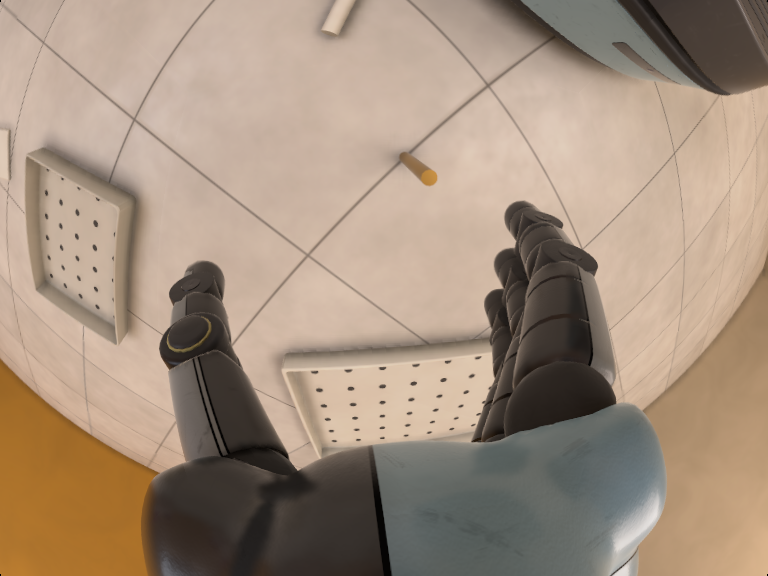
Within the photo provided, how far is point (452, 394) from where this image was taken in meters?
0.67

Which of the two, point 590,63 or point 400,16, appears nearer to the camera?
point 400,16

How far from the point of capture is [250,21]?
0.22m

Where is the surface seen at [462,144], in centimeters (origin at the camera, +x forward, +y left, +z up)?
(35.3, -10.8, 19.7)

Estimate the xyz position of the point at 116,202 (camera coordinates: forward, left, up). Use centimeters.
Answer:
(28.3, 39.5, 12.6)

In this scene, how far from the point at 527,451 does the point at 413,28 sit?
0.41 meters

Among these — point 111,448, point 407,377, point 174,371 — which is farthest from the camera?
point 111,448

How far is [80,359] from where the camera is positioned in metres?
0.50

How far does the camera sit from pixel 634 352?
0.76 meters

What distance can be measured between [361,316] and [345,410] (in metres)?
0.30

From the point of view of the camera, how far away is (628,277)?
21.11 inches

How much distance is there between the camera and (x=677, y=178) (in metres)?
0.39

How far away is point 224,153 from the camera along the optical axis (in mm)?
320

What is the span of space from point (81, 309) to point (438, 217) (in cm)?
78.3

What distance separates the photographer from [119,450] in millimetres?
862

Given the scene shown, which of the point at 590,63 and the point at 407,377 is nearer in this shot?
the point at 590,63

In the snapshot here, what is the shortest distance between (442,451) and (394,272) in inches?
16.80

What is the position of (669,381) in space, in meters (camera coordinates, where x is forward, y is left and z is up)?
(1.120, -1.816, -0.595)

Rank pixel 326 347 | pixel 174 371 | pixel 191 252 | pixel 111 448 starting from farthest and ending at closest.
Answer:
pixel 111 448 > pixel 326 347 > pixel 191 252 > pixel 174 371

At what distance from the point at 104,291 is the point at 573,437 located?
0.70m

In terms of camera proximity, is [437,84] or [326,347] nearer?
[437,84]

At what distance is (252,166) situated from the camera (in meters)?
0.34

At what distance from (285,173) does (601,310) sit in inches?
15.01
